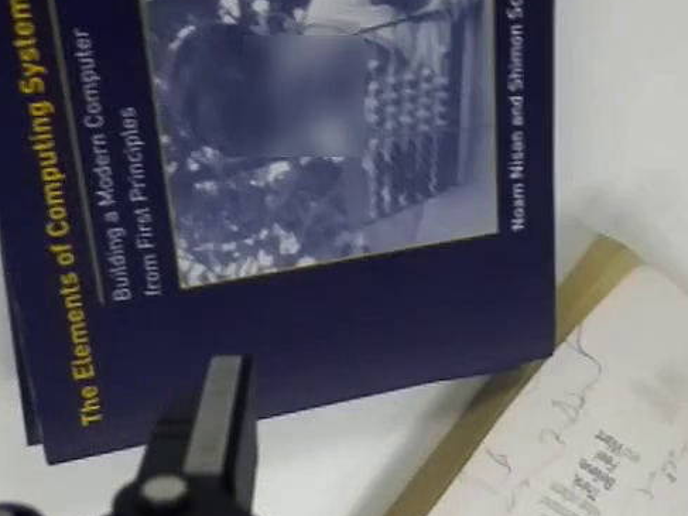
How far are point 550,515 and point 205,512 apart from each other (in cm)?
43.7

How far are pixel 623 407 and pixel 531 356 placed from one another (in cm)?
9.5

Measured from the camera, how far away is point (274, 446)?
18.84 inches

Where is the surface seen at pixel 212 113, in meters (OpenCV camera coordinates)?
(-0.050, -0.055, 0.368)

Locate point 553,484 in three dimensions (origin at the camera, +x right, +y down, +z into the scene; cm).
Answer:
(11.0, 11.9, 50.8)

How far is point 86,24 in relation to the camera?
0.35 m

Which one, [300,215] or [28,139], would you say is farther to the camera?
[300,215]

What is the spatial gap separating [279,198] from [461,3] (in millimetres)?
105

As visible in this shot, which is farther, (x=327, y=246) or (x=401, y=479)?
(x=401, y=479)

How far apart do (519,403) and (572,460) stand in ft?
0.17

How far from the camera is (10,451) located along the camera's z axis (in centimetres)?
43.9

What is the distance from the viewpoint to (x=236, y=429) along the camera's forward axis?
133mm

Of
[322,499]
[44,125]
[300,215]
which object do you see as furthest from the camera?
[322,499]

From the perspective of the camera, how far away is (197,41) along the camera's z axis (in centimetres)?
35.9

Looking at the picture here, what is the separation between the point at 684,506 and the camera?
54.3cm

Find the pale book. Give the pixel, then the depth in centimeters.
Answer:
(592, 443), 50.9 centimeters

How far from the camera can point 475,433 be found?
49.3 cm

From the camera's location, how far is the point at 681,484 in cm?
53.6
